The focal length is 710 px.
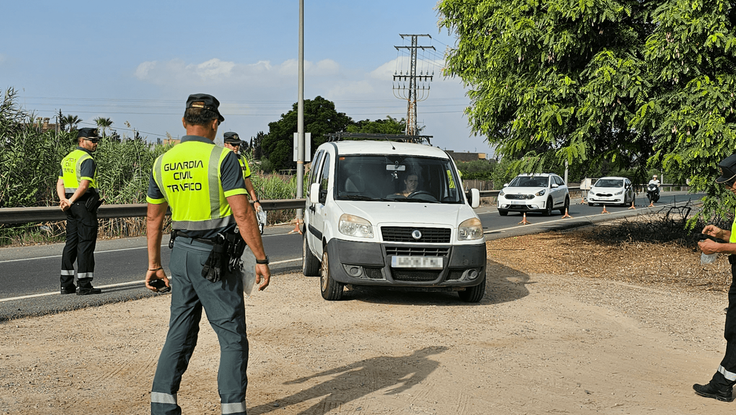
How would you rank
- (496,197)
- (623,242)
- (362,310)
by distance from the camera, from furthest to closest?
(496,197) > (623,242) > (362,310)

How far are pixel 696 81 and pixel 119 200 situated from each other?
12.7 m

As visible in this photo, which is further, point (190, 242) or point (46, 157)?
point (46, 157)

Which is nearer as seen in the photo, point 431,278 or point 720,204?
point 431,278

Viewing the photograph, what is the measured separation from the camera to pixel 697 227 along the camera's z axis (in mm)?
16266

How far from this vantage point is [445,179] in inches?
364

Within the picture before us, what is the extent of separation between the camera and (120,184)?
57.3 feet

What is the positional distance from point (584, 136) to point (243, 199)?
33.6 feet

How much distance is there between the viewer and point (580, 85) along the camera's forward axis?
1290 centimetres

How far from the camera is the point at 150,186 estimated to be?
4.24 metres

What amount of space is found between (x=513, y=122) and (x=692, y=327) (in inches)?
253

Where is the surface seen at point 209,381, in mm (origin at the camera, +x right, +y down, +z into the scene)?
(-1170, 1285, 5234)

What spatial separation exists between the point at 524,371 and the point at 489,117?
9.40 meters

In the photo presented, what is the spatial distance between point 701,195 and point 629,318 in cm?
574

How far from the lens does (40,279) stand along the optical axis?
32.1 ft

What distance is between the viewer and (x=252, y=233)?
396 centimetres

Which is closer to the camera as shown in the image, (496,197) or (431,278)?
(431,278)

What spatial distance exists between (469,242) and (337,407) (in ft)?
12.6

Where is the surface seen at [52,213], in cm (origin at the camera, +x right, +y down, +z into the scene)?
(-595, 12, 1335)

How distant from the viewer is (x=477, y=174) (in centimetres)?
5401

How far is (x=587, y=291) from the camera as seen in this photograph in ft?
32.6

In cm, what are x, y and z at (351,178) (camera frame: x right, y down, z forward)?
(-21, -36, 902)

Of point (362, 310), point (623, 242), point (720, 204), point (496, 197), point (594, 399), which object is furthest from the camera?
point (496, 197)
